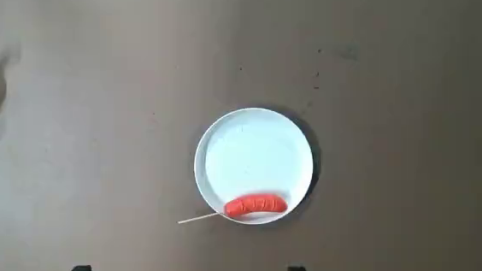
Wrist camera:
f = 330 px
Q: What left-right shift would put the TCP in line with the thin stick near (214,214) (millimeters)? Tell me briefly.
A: Taken left-right from the claw, the thin stick near (214,214) is located 13 mm right.
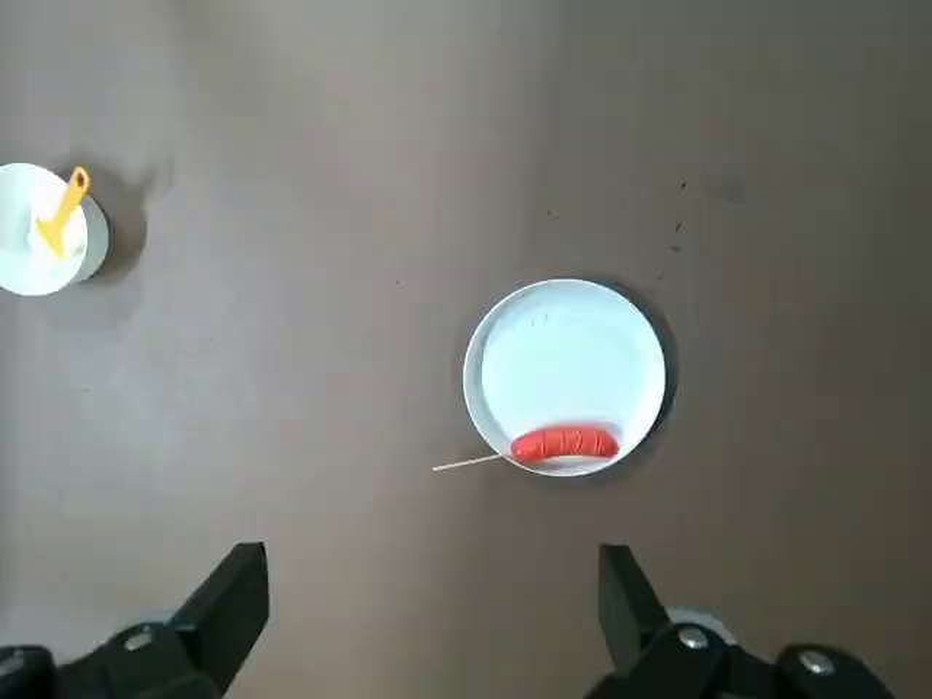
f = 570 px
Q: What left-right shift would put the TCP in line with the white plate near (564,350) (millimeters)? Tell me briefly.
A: Taken left-right from the claw, the white plate near (564,350) is located 97 mm right.
